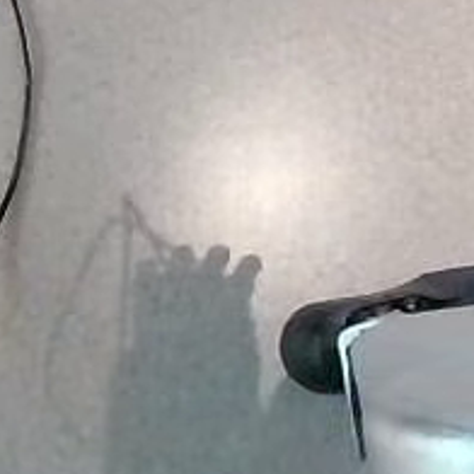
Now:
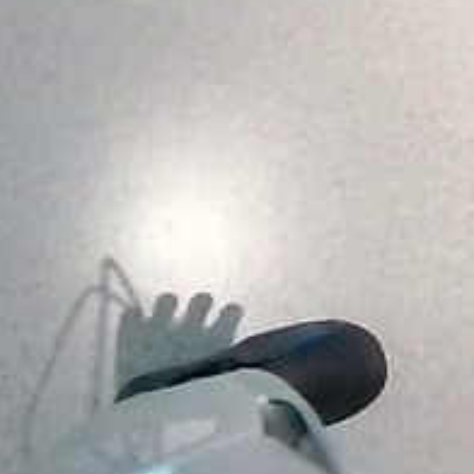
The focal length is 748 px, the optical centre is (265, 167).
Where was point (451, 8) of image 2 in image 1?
out of view
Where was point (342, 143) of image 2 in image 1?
out of view
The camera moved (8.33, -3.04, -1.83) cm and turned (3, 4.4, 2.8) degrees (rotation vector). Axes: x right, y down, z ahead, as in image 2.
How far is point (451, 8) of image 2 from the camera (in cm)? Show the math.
Same point in image 1: out of view, so can't triangulate
Estimated depth ≈ 66.2 cm
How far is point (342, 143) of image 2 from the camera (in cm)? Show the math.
Same point in image 1: out of view, so can't triangulate
Estimated depth ≈ 61.0 cm
